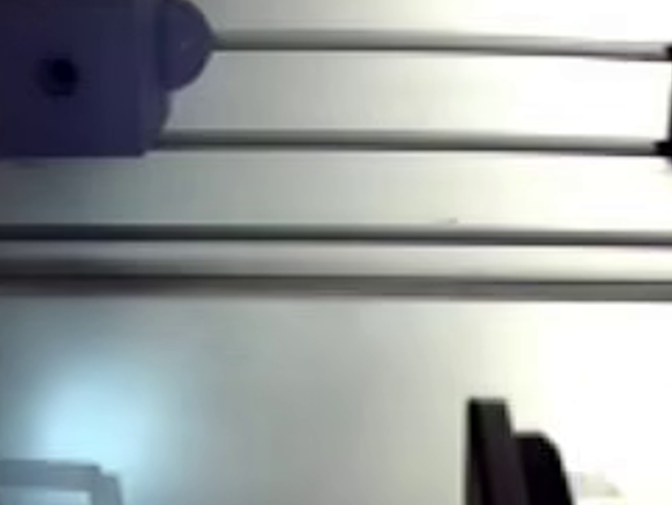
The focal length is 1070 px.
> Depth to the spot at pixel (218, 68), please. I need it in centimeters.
about 51.7 centimeters
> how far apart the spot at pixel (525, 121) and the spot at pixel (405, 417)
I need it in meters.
about 0.172 meters
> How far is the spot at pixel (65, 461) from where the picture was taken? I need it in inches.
about 23.3 inches
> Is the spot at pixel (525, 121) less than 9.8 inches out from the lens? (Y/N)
N
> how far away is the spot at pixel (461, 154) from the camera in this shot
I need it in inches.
about 20.9 inches
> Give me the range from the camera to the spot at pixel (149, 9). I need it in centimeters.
about 46.1 centimeters
